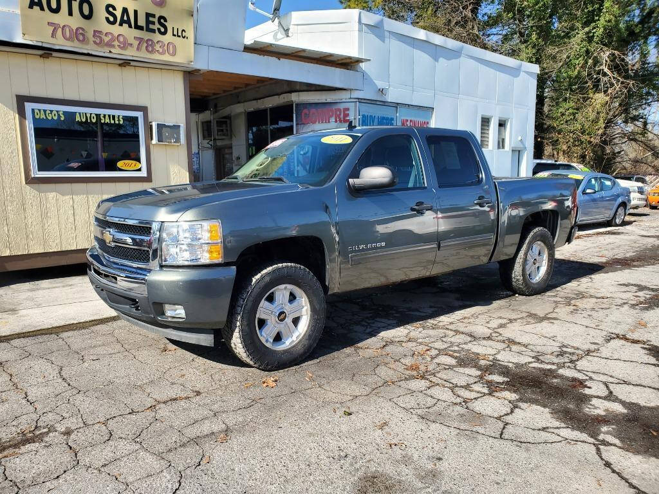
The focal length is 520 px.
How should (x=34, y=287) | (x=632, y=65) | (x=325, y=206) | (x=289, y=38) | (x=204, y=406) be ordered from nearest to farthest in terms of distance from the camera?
(x=204, y=406)
(x=325, y=206)
(x=34, y=287)
(x=289, y=38)
(x=632, y=65)

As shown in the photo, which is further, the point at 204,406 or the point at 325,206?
the point at 325,206

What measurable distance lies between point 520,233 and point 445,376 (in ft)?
9.68

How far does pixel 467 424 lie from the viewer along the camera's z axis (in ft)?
11.0

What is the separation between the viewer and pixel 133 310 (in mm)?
3990

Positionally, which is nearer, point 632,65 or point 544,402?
point 544,402

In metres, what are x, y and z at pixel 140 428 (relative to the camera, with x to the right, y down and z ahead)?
(-1.21, 1.16, 3.30)

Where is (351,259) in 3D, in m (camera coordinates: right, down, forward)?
(0.19, 0.11, 4.60)

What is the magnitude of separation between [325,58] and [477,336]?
8563 mm

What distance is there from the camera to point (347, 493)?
265cm

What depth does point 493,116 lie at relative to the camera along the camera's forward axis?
56.3 feet

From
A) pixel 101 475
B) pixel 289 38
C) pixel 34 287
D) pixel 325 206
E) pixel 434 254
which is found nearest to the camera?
pixel 101 475

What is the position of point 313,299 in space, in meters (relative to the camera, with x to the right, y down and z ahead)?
(-0.13, 0.44, 4.34)

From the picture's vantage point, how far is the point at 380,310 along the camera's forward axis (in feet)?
19.9

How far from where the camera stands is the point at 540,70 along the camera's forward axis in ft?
85.5

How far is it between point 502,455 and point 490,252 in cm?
337

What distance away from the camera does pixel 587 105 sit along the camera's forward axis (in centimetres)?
2530

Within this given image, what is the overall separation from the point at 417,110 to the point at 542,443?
1249 cm

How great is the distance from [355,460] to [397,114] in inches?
477

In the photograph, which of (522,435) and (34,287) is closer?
(522,435)

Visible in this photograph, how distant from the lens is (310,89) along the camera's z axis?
12.8 meters

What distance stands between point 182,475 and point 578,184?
45.5 ft

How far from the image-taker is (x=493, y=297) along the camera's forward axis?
266 inches
